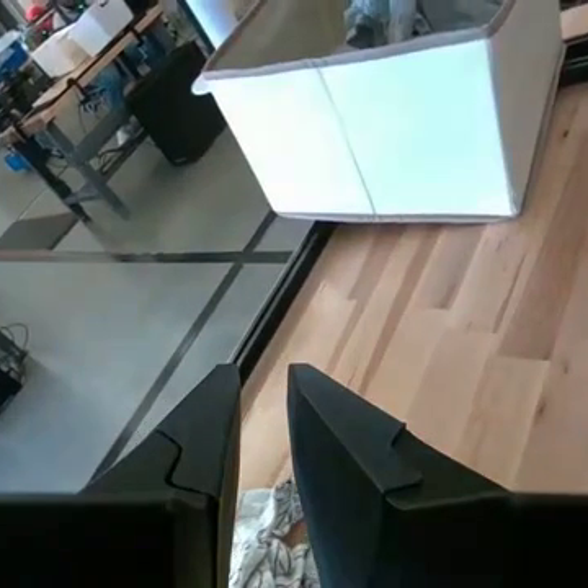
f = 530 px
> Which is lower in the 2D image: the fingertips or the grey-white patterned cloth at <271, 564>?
the grey-white patterned cloth at <271, 564>
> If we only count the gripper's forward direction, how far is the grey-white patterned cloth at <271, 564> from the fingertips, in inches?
approximately 7.3 in
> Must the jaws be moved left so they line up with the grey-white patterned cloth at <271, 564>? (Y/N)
N
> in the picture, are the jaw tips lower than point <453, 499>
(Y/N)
N
